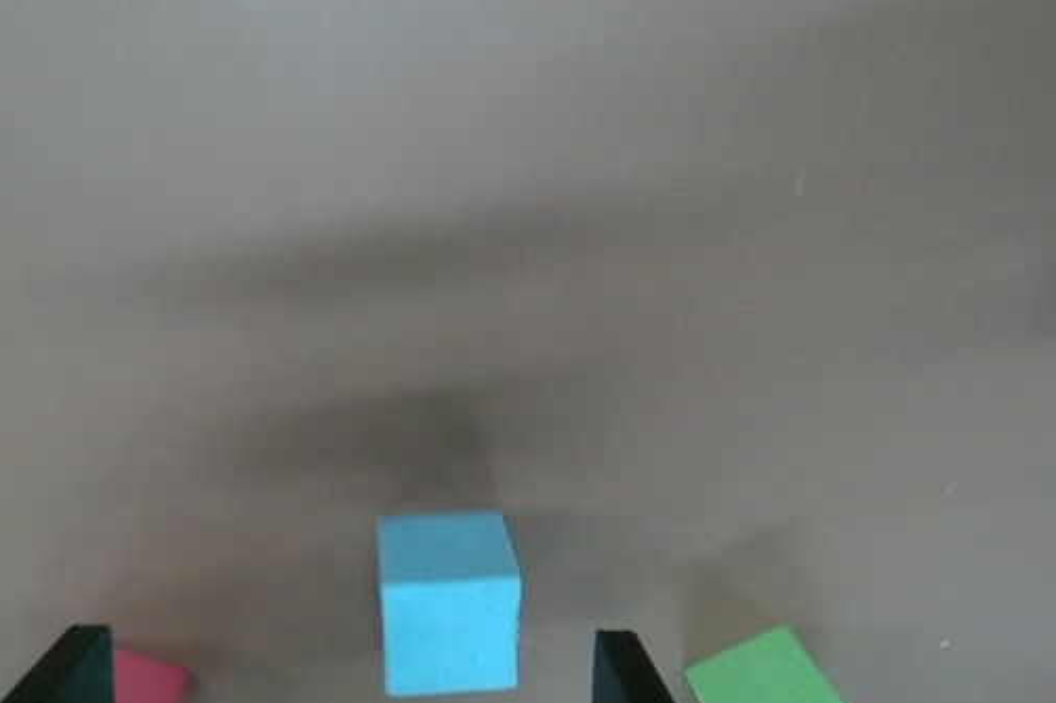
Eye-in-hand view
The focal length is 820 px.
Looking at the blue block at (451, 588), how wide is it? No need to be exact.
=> Roughly 6 centimeters
